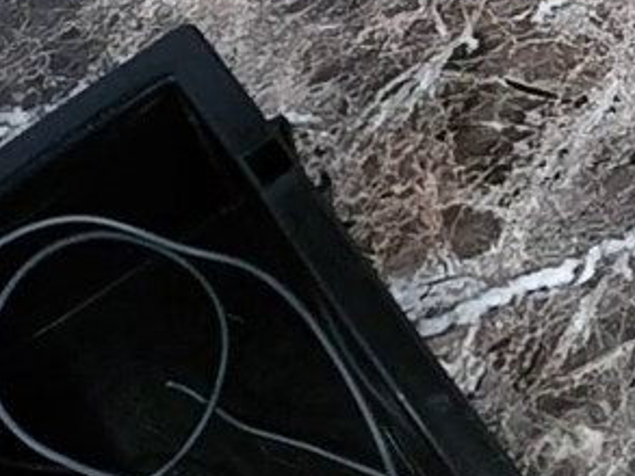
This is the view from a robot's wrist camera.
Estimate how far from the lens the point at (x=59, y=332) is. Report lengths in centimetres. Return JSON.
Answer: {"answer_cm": 20.3}
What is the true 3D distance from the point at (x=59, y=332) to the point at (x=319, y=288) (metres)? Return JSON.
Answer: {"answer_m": 0.107}
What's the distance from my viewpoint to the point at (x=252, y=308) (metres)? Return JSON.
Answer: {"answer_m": 0.202}
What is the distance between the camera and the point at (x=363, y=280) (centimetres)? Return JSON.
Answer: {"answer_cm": 12.6}
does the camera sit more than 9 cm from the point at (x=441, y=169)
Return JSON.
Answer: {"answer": true}
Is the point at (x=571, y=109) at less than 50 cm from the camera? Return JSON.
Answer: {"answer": true}
